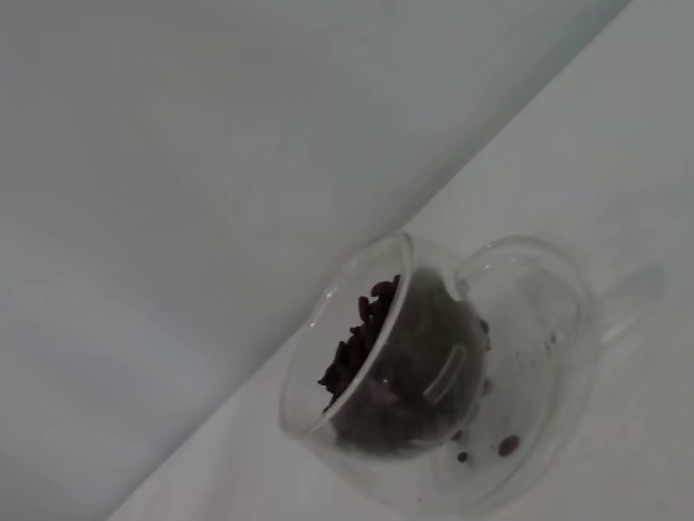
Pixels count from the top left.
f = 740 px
From the lens, the surface at (x=38, y=198) is about 51 cm away.
Relative to the camera, the surface at (x=561, y=118) sits at a depth of 35 cm.
The surface at (x=160, y=264) appears at a camera distance of 53 cm.
